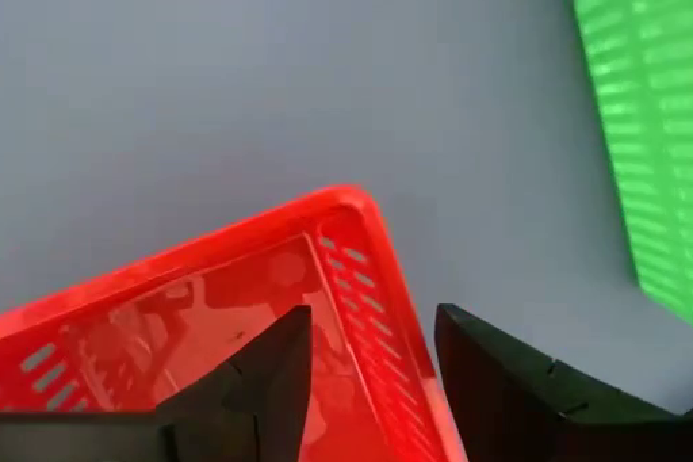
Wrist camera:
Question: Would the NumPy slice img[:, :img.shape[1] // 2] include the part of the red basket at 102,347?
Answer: yes

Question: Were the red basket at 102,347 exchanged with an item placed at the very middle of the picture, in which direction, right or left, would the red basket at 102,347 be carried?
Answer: right

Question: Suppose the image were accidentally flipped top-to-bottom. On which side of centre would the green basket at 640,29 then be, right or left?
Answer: right

